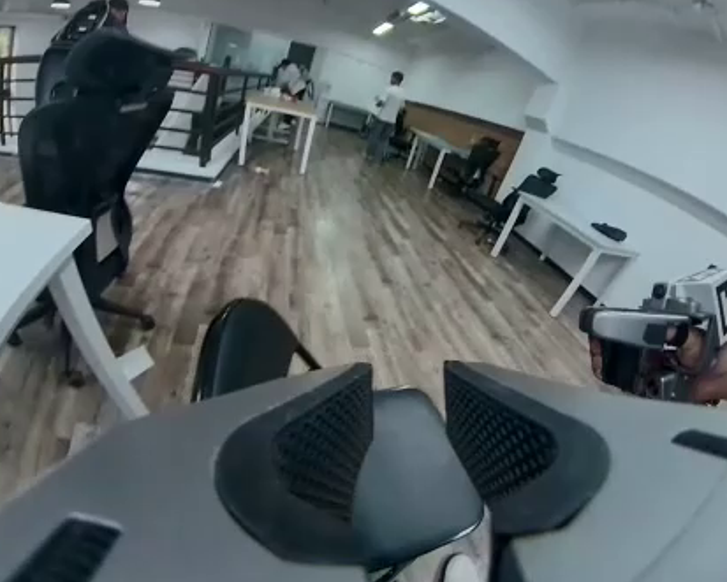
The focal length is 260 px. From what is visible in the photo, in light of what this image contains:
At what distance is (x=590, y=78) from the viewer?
1718mm

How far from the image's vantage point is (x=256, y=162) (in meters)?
2.836

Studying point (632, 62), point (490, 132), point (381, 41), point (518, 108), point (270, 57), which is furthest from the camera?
point (270, 57)

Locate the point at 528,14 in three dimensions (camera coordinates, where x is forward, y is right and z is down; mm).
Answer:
(1463, 1579, -2768)

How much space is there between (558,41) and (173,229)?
163.19 inches

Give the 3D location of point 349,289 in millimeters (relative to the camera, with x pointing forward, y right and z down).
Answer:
(1625, -86, -9)

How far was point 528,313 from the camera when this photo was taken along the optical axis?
72.76 inches

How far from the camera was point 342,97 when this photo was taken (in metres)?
5.300

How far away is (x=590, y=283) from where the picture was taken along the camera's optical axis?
224.0 centimetres

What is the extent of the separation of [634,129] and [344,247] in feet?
10.073

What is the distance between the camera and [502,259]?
2507mm

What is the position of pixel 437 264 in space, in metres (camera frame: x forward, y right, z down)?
(2.118, 0.602, -0.209)

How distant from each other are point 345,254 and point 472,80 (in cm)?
431.7

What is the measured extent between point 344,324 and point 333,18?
6777 mm

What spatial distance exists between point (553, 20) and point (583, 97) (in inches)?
38.49

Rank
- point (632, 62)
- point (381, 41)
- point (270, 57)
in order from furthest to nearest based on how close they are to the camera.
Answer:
point (270, 57) → point (381, 41) → point (632, 62)

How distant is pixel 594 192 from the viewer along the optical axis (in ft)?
6.838

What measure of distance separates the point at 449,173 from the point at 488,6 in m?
2.645

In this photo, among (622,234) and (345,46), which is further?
(345,46)

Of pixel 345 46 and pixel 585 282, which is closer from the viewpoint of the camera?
pixel 585 282

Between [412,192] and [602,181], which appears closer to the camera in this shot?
[602,181]

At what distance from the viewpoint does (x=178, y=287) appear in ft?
4.185

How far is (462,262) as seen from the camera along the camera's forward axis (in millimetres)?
2243
